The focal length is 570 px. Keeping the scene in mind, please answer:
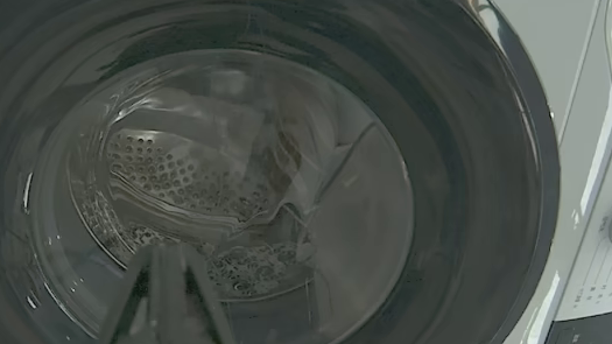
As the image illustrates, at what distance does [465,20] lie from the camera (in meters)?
0.38

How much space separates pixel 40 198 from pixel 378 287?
0.28 meters

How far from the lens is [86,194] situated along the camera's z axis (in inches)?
17.69

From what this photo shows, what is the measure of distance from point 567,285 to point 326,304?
0.654 feet

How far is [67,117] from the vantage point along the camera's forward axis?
39.9 centimetres

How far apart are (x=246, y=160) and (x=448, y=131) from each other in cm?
14.9

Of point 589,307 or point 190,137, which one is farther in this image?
point 589,307

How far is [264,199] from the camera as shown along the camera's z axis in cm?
48.6

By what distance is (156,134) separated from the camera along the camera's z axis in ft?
1.47

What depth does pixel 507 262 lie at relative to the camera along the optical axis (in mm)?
443

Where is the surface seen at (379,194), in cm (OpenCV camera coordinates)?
(5.3, 1.8, 46.0)

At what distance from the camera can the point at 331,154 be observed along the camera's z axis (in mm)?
458

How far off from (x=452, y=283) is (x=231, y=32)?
0.802 feet

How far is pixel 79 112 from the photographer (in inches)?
15.84

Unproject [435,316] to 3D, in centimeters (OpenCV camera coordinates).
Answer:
(9.8, 11.3, 46.9)

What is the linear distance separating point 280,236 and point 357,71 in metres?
0.16

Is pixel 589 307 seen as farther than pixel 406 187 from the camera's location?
Yes

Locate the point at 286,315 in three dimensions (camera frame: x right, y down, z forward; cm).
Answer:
(-1.6, 13.0, 51.8)

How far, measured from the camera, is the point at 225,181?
18.80 inches

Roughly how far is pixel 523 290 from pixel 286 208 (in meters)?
0.18
